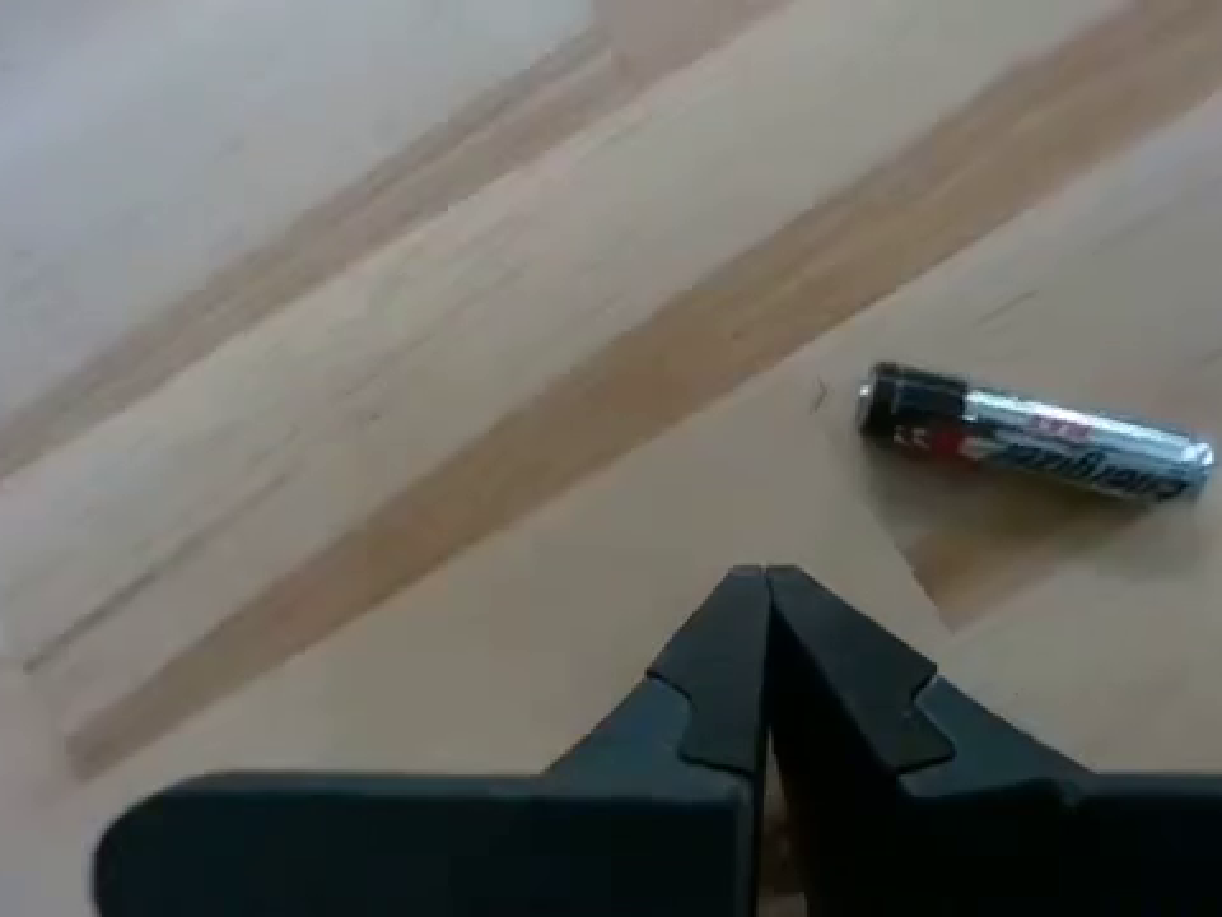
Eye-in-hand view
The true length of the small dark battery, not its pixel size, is 0.044m.
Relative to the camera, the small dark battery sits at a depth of 0.103m.
